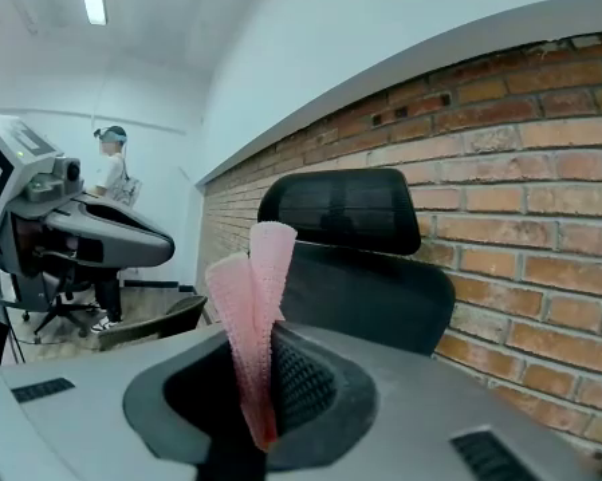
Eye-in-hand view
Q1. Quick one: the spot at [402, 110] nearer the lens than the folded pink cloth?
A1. No.

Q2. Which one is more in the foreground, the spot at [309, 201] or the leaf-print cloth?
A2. I can't find the leaf-print cloth in this picture.

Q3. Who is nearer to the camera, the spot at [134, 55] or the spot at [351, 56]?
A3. The spot at [351, 56] is nearer.

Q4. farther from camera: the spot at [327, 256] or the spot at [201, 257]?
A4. My answer is the spot at [201, 257].

